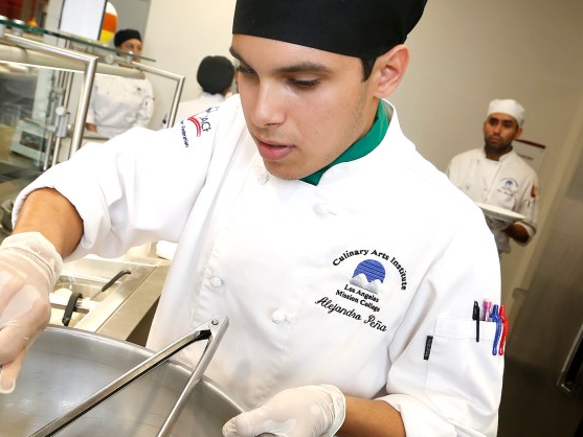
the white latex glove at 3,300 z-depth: 27.3 in
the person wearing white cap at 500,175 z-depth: 138.8 in
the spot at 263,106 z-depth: 31.8 in
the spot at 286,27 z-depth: 31.8 in
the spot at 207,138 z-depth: 39.1 in
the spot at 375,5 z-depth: 31.5 in
